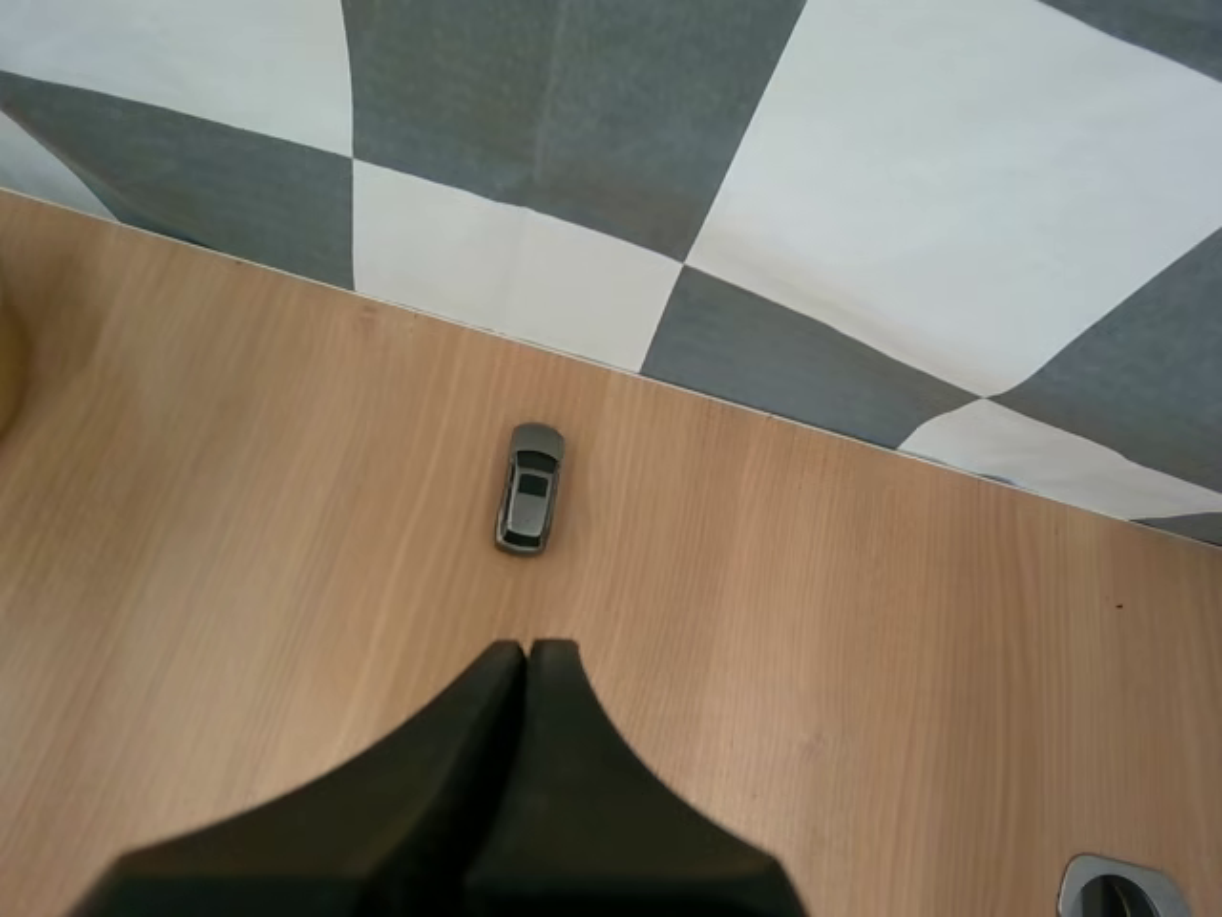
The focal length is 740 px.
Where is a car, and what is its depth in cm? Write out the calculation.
Position in the image: (537, 447)
Endpoints: (519, 552), (541, 424)
Size in pixels = √((541 − 519)² + (552 − 424)²) = 130 px
Real size ≈ 6.6 cm
Depth = focal length × real size ÷ size in pixels = 740 × 6.6 ÷ 130 = 37.6 cm
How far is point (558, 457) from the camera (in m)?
0.368
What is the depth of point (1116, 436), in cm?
34.7
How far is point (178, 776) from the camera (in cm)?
30.9
